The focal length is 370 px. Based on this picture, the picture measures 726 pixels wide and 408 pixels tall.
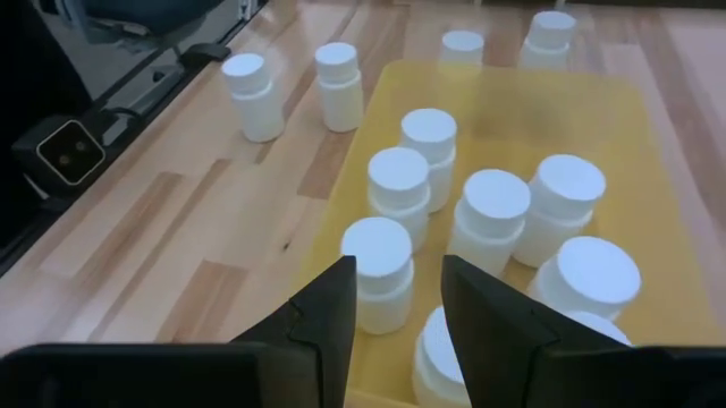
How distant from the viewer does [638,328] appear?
20.1cm

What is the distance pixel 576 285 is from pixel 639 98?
0.549 ft

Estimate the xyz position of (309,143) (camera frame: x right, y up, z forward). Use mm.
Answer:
(-51, 58, 343)

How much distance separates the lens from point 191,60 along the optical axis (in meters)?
0.453

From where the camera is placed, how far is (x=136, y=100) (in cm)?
39.2

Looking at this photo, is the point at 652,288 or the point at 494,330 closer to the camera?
the point at 494,330

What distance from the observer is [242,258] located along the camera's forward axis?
267 millimetres

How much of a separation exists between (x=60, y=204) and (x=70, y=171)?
0.030 meters

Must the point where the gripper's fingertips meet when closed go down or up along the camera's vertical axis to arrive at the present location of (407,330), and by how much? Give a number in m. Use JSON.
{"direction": "down", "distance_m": 0.058}

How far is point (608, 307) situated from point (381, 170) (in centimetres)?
12.9

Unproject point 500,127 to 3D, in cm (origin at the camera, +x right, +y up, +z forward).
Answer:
(12.0, 7.0, 32.5)

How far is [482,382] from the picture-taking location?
0.078m

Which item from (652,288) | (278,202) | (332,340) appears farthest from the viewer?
(278,202)

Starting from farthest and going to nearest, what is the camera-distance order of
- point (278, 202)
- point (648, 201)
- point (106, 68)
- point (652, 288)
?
point (106, 68)
point (278, 202)
point (648, 201)
point (652, 288)

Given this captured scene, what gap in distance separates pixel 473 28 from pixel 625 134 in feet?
0.906

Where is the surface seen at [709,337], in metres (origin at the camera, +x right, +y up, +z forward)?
(0.145, -0.055, 0.154)

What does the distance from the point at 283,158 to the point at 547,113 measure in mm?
228

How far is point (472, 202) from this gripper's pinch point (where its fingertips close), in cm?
10.2

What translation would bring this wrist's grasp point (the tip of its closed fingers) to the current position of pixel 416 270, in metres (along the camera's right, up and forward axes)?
(0.025, -0.025, 0.143)

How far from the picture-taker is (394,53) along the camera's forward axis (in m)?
0.438

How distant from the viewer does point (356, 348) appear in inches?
8.69

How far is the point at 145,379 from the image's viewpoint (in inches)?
1.40

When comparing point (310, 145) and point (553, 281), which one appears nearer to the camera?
point (553, 281)

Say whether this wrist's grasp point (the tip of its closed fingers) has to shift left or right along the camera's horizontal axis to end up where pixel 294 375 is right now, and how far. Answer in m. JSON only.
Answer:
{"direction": "left", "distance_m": 0.019}

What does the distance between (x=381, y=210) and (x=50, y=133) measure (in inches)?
10.75

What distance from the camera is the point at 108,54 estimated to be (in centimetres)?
145.1

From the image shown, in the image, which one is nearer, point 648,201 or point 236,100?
point 648,201
